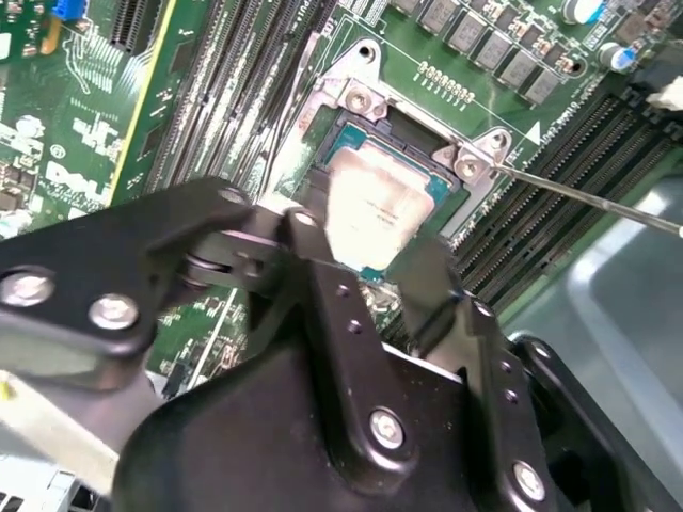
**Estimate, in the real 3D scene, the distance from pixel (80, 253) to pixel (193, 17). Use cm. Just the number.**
8.4

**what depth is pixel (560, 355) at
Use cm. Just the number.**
16.7

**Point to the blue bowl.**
Blue bowl not found.

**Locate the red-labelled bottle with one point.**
Can't see any red-labelled bottle.

